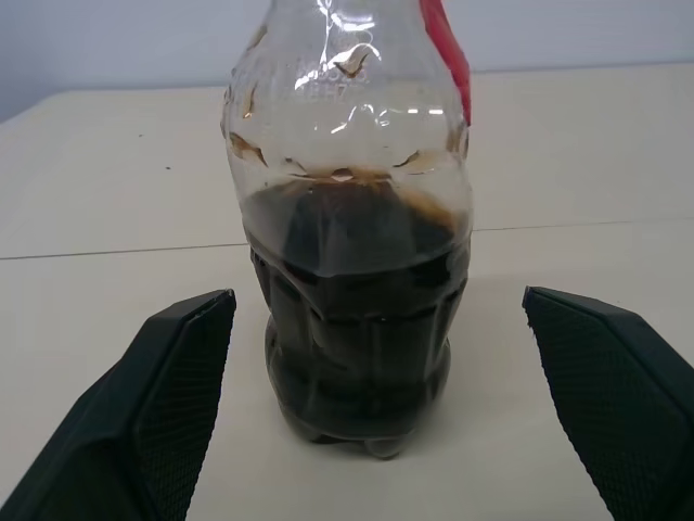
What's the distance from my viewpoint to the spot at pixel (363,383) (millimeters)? 129 mm
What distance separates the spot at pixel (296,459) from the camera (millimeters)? 145 mm
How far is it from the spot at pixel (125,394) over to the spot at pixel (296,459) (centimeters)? 9.9 cm
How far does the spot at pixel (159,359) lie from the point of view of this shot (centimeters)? 6.6 cm
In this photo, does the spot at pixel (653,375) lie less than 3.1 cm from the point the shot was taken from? no
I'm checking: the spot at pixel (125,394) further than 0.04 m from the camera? yes
